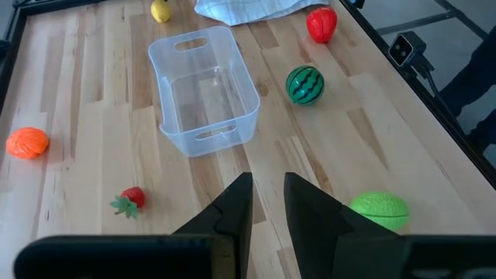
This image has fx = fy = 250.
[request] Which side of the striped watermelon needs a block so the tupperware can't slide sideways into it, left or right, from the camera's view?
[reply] left
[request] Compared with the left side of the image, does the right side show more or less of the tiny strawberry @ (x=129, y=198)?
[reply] less
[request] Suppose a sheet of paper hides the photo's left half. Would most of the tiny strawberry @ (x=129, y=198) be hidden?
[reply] yes
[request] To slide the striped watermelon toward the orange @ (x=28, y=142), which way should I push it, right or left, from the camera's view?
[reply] left
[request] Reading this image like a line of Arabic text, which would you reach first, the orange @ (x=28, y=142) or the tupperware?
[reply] the tupperware
